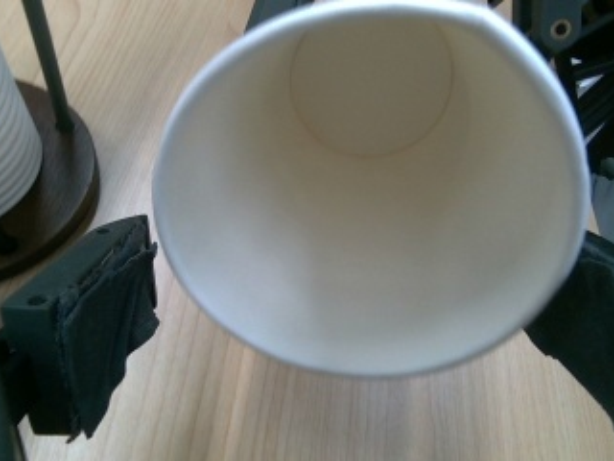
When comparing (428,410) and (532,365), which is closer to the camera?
(428,410)

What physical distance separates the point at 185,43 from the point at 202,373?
19.9 centimetres

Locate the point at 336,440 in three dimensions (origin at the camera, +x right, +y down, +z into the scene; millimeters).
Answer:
(12, 84, 166)

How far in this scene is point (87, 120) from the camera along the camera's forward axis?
0.210 metres

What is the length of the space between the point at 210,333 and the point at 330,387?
0.183 feet

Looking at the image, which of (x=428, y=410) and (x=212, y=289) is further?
(x=428, y=410)

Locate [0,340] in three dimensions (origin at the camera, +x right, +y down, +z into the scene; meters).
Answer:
(-0.046, 0.017, 0.060)

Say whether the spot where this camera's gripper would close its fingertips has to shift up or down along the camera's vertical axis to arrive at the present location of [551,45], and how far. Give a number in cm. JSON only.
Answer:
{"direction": "up", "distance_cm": 5.3}

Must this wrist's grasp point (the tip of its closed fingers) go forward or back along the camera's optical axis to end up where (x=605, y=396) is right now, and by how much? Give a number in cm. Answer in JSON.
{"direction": "back", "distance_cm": 4.0}

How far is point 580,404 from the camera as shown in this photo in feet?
0.661

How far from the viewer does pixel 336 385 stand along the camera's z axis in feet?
0.580

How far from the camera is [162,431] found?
15.2 cm

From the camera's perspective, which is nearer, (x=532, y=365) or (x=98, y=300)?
(x=98, y=300)

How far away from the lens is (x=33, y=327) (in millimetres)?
58

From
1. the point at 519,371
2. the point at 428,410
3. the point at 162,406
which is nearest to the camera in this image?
the point at 162,406

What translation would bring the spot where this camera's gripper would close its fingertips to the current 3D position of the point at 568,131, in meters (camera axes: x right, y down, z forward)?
(0.030, -0.020, -0.055)

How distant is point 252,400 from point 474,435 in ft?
0.320

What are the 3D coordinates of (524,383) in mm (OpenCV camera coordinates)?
(102, 72, 200)

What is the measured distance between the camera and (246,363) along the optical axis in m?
0.172

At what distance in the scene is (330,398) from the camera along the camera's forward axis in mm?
174

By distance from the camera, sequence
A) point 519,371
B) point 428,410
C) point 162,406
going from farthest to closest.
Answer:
point 519,371, point 428,410, point 162,406

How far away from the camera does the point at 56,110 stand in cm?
17.9

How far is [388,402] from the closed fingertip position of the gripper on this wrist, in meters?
0.098

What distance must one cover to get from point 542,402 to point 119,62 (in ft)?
0.928

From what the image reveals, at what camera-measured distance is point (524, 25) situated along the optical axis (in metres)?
0.107

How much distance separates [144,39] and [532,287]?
25.6 centimetres

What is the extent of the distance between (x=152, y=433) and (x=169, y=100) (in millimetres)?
169
